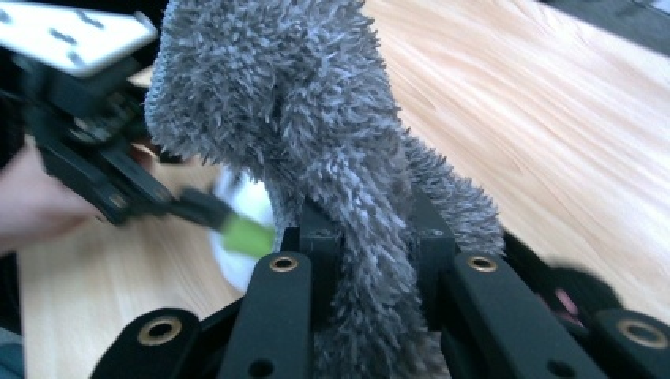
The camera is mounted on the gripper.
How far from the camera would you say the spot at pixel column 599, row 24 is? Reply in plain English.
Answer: Relative to the camera, the spot at pixel column 599, row 24 sits at a depth of 119.8 cm.
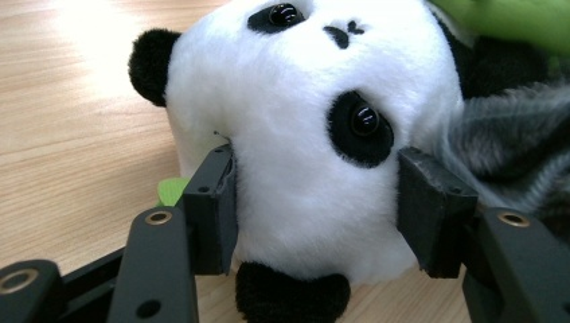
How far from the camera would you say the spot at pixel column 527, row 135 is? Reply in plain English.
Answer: Relative to the camera, the spot at pixel column 527, row 135 sits at a depth of 9.6 cm.
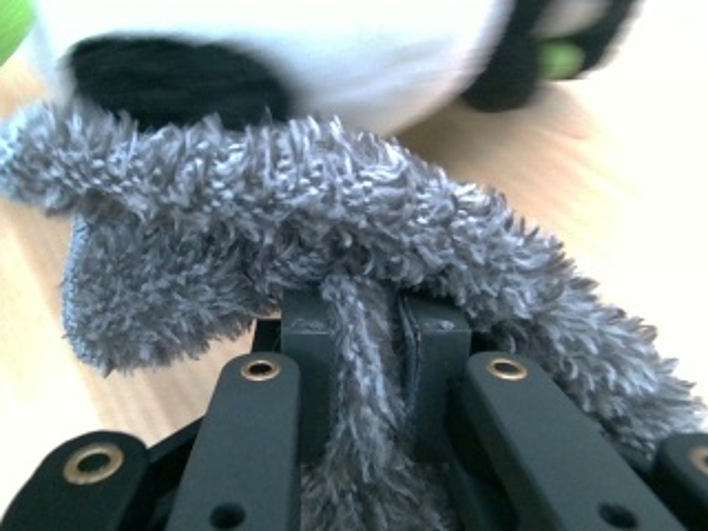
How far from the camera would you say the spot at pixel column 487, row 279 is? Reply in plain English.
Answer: Relative to the camera, the spot at pixel column 487, row 279 sits at a depth of 8.3 cm.
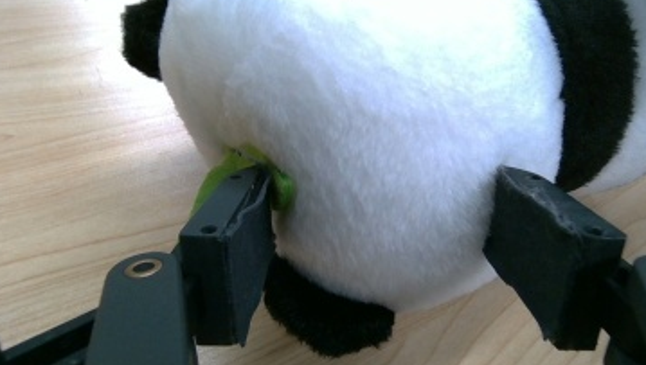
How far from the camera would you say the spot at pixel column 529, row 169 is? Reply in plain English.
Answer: Relative to the camera, the spot at pixel column 529, row 169 sits at a depth of 9.8 cm.
